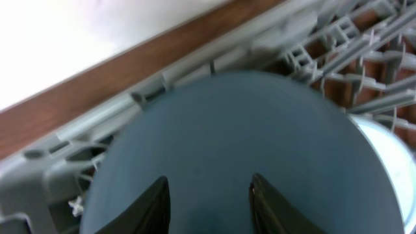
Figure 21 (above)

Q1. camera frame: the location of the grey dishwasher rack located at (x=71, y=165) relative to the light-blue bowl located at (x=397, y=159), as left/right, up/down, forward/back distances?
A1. 27.4 centimeters to the left, 2.0 centimeters down, 6.9 centimeters forward

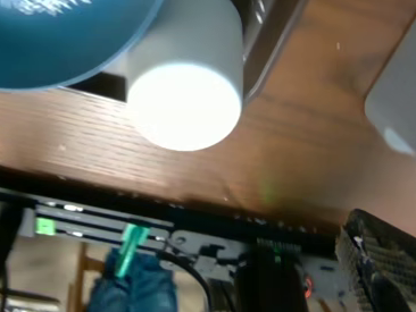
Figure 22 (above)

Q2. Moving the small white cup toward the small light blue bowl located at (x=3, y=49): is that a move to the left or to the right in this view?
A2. Left

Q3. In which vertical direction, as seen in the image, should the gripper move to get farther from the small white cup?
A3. Down

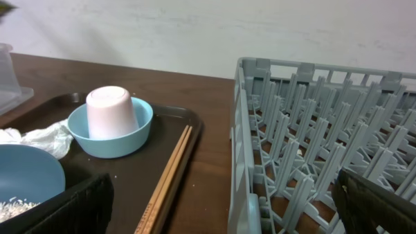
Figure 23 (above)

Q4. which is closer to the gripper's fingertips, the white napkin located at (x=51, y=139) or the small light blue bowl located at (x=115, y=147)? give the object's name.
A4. The small light blue bowl

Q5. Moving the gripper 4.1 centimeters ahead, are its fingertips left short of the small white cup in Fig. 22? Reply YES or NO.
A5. YES

